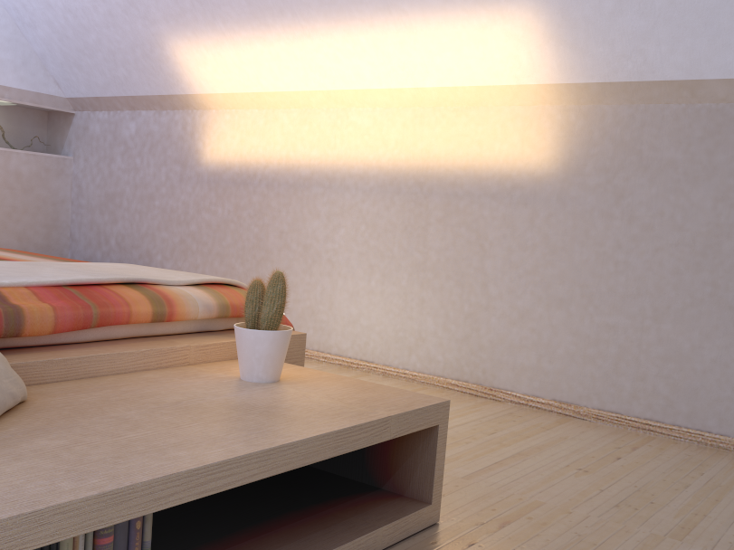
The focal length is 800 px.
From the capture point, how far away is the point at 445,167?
354 centimetres

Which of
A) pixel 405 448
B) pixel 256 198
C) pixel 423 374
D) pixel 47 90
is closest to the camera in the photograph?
pixel 405 448

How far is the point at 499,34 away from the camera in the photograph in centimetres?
313

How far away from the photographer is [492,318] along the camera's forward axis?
134 inches

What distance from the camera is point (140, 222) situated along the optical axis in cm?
478

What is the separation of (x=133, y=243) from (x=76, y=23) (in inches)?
49.1

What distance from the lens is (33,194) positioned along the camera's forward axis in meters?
4.97

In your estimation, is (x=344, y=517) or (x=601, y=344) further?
(x=601, y=344)

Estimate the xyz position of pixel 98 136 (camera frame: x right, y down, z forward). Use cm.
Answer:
(-164, -85, 501)

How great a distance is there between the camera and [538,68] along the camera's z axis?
124 inches

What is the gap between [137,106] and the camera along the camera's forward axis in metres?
4.76

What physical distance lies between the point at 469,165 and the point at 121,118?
94.9 inches

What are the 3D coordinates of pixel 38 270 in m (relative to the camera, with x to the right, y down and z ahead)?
(-0.88, -0.01, 2.20)

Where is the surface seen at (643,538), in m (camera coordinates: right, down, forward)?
(0.68, 0.65, 1.92)

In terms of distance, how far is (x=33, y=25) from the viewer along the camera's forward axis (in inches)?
185

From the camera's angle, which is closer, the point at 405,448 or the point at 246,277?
the point at 405,448

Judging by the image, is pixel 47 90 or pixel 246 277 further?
pixel 47 90

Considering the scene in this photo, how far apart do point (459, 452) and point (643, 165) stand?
132 cm

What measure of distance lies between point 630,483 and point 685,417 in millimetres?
699

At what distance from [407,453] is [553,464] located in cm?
76

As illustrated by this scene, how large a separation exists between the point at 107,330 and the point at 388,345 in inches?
73.3

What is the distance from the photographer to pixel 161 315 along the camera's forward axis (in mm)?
2119

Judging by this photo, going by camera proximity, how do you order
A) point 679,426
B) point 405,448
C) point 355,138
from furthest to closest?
1. point 355,138
2. point 679,426
3. point 405,448
